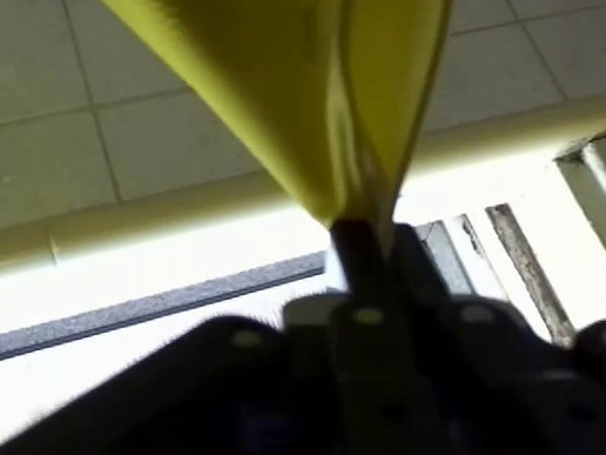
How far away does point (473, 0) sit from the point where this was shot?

44 cm

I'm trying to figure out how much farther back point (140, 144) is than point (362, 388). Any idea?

26 cm

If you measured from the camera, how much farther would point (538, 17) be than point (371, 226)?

29 cm

